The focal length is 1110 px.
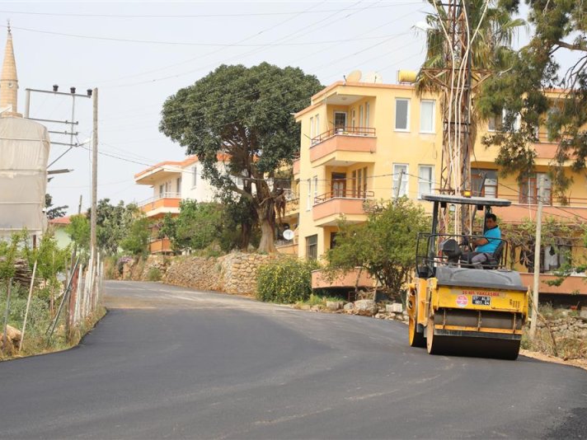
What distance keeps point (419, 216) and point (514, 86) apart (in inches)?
799

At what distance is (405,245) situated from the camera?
154 feet

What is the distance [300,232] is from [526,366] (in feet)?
143

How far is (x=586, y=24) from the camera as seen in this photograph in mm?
27225

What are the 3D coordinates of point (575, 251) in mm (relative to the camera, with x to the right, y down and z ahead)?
(13963, 1569, 54917)

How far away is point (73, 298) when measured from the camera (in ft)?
86.5

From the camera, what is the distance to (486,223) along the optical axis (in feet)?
72.1

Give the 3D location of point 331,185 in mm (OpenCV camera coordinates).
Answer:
(2029, -1851, 60038)

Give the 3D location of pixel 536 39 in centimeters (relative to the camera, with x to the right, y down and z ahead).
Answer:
(632, -469, 2889)

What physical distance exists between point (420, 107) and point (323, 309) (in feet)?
44.4

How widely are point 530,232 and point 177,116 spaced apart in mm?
29118

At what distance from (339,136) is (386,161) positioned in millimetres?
2722

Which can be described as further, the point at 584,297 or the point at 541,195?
the point at 584,297

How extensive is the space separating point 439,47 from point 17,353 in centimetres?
2983

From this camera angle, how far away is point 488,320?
20.8m

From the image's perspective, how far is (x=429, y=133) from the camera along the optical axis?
187ft

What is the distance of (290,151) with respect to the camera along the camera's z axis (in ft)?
229

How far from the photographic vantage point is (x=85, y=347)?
76.1ft

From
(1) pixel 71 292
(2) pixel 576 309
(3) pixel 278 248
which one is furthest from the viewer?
(3) pixel 278 248

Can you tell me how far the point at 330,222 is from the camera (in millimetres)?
56756

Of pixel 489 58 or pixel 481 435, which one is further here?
pixel 489 58

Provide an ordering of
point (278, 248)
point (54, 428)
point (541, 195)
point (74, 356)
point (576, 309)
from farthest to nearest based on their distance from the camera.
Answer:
point (278, 248)
point (576, 309)
point (541, 195)
point (74, 356)
point (54, 428)
